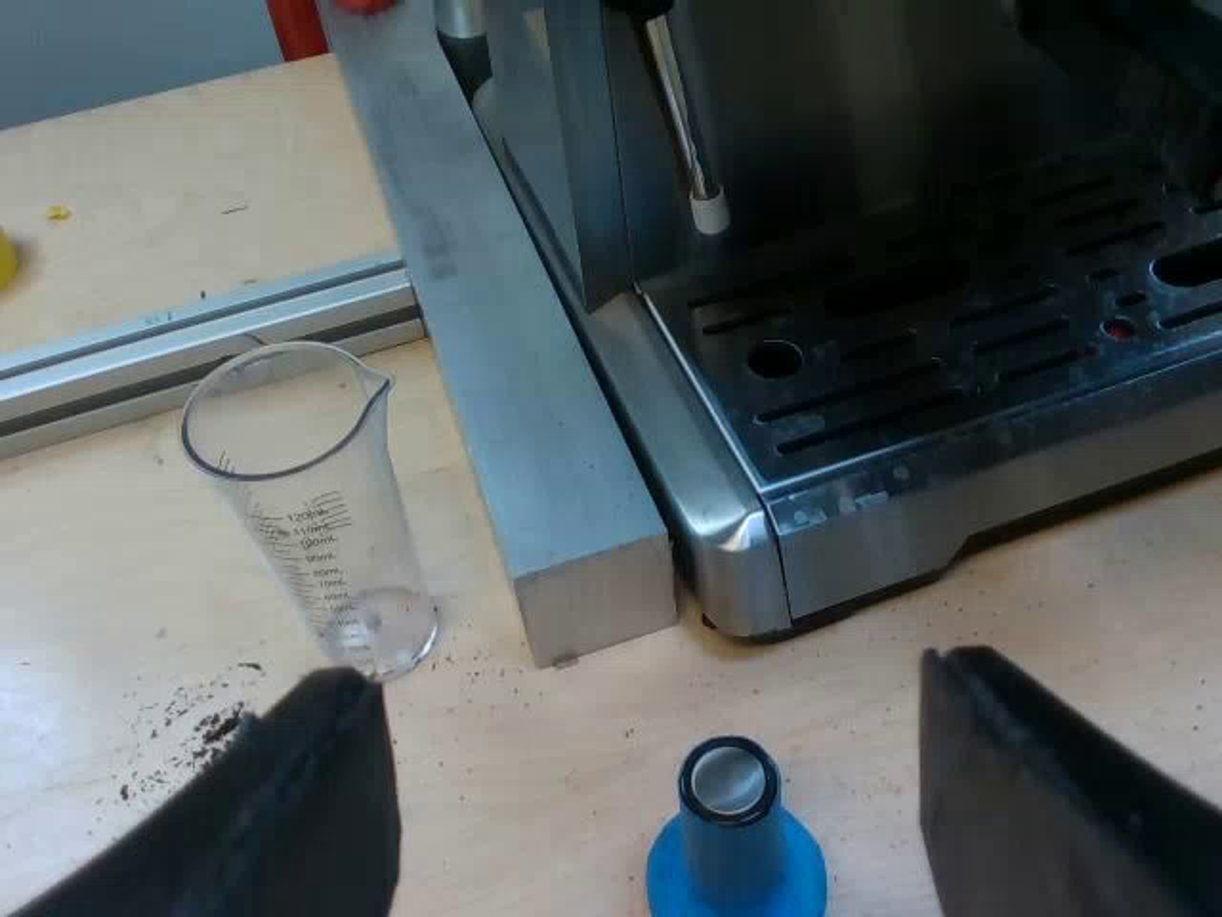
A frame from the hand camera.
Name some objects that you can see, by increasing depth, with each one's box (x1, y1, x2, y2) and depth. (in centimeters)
1. blue suction cup: [647, 737, 827, 917]; 28.2 cm
2. rectangular metal bar: [321, 2, 676, 665]; 35.8 cm
3. clear plastic measuring cup: [181, 342, 437, 678]; 36.0 cm
4. silver espresso machine: [435, 0, 1222, 636]; 41.8 cm
5. rectangular metal bar: [0, 256, 424, 457]; 47.7 cm
6. yellow object: [0, 231, 19, 290]; 56.3 cm

